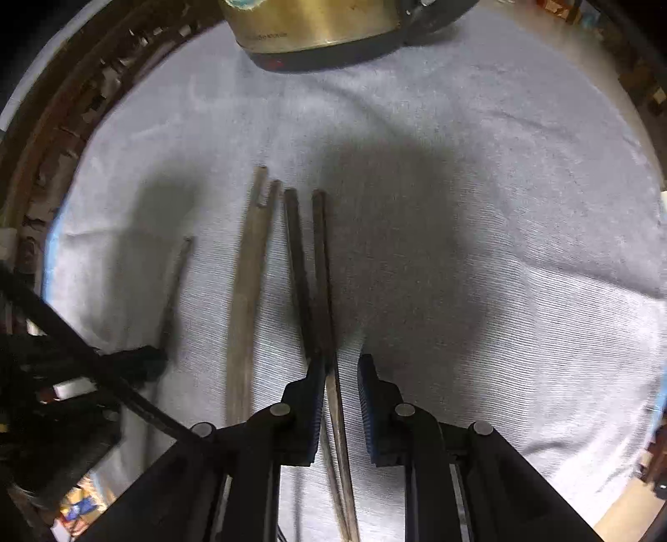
Question: Quick one: depth of the spot at pixel (200, 263)?
a) 5.9 inches
b) 3.3 inches
Answer: a) 5.9 inches

Question: Answer this for the image: the spot at pixel (169, 147) closer to the camera than the spot at pixel (512, 381)?
a) No
b) Yes
Answer: a) No

Question: Depth to the spot at pixel (359, 160), please.
a) 3.5 inches
b) 5.3 inches
Answer: b) 5.3 inches

